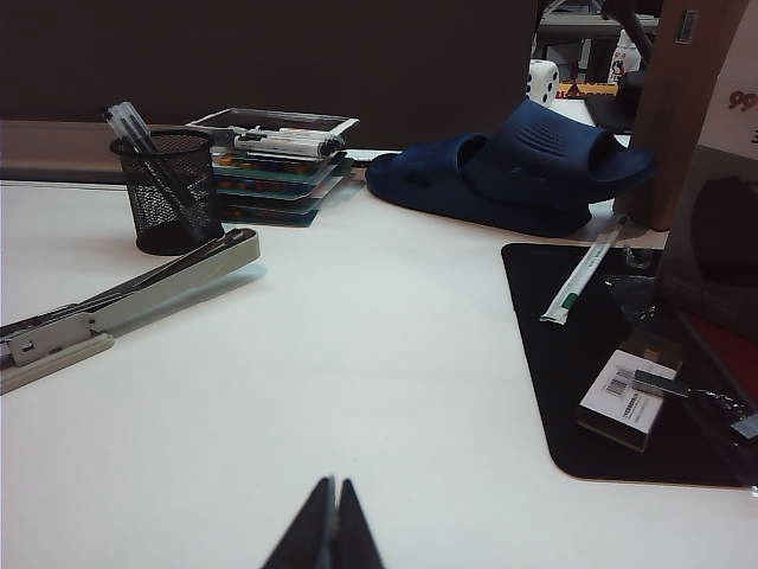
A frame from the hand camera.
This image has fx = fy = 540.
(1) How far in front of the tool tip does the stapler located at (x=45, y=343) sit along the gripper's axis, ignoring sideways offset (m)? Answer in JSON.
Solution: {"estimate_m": 0.220}
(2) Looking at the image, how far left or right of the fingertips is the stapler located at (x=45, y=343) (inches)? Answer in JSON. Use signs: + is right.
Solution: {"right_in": -8.8}
